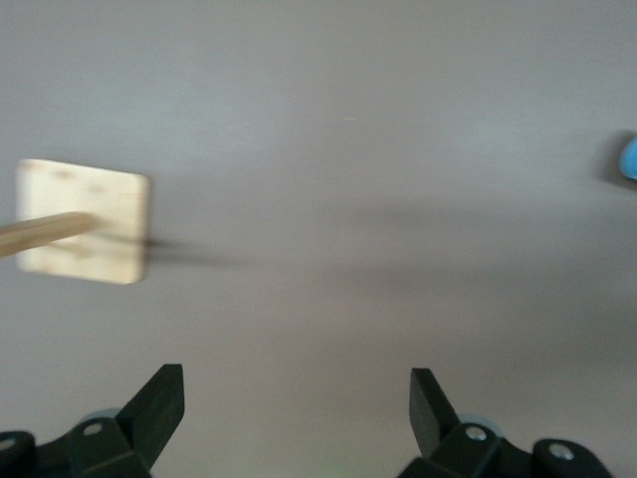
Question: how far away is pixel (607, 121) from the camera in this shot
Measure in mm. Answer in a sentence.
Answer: It's about 552 millimeters away.

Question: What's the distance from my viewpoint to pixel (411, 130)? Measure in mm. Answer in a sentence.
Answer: It's roughly 543 millimeters from the lens.

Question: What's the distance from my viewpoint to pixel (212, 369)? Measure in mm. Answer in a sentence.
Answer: The depth is 597 millimeters.

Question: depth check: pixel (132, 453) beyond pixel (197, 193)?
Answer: no

